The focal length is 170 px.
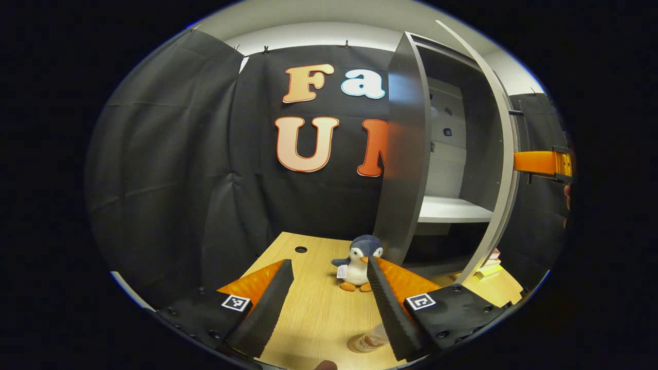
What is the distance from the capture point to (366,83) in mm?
713

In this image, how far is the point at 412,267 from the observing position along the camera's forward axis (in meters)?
0.380

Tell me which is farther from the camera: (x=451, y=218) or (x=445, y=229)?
(x=445, y=229)

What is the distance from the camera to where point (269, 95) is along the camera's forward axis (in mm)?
760

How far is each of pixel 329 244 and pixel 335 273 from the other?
229mm

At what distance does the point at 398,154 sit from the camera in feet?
1.519

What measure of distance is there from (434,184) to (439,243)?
0.269m

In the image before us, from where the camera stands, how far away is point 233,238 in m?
0.779

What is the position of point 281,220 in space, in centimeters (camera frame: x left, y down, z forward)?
(25.5, 20.8, 87.2)

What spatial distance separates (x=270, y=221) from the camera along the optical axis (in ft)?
2.982

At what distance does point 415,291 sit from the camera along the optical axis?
0.247ft

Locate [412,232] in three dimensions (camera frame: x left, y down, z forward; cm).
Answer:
(-18.8, 11.3, 31.9)

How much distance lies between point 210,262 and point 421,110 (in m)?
1.100

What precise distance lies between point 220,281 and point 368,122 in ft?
4.161

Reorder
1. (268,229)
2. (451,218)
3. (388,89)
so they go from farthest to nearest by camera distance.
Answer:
(268,229) > (388,89) > (451,218)

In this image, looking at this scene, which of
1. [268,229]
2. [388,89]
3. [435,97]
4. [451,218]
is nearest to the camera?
[451,218]

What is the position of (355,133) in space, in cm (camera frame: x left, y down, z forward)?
(-13.5, -29.3, 74.1)

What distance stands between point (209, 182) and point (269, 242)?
0.557m

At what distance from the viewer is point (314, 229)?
33.45 inches

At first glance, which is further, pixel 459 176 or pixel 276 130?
pixel 276 130

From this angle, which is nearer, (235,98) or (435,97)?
(435,97)

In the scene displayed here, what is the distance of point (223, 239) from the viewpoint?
722 mm

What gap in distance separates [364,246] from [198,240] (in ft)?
2.470
